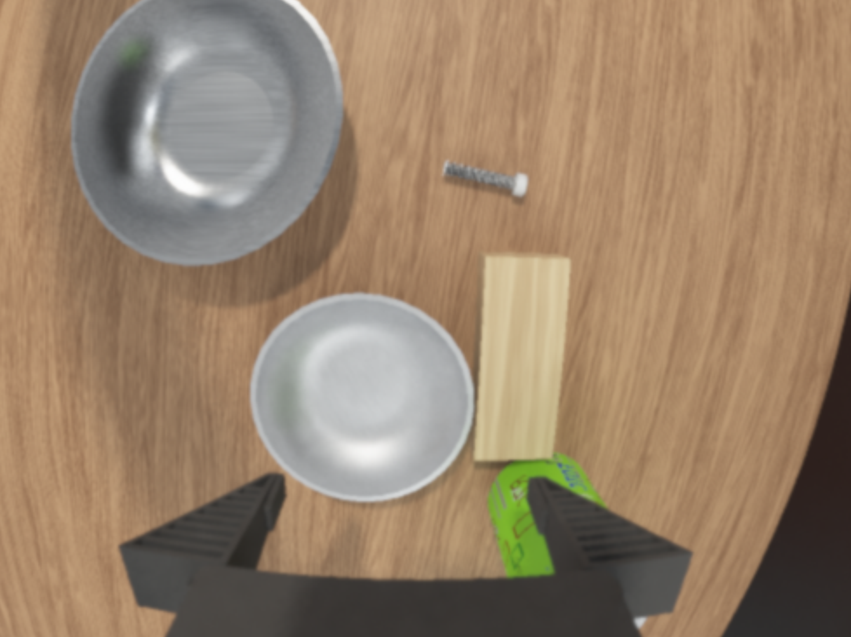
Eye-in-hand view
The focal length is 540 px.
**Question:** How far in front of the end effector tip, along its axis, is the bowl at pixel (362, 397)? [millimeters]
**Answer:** Something like 129 mm.

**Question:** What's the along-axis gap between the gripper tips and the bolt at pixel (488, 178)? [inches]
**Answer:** 5.1 in forward.

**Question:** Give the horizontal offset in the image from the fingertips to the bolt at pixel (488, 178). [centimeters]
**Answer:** Close to 4.4 cm right.

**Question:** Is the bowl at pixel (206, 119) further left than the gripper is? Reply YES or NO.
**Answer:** YES

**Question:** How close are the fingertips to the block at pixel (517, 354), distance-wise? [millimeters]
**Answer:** About 125 mm.

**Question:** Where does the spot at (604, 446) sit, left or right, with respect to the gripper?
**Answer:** It's right for the spot at (604, 446).

